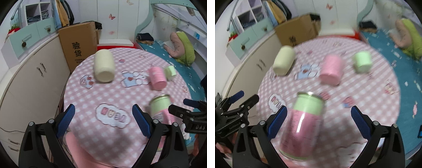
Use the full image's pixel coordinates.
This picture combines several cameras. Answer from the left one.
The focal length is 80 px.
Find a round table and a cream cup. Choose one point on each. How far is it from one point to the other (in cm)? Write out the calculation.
Round table: at (90, 98), depth ~ 23.2 cm
Cream cup: at (104, 66), depth ~ 22.8 cm
Gap across the image ~ 10.3 cm
Depth gap = 23.2 - 22.8 = 0.4 cm
Total distance = sqrt(gap across the image**2 + depth gap**2) = sqrt(10.3**2 + 0.4**2) = 10.3 cm
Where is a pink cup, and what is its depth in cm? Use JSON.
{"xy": [157, 78], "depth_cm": 21.3}
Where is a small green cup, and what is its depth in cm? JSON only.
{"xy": [170, 72], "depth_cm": 23.1}
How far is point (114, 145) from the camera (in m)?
0.141
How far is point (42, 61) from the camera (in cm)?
59.3
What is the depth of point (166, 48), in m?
1.095
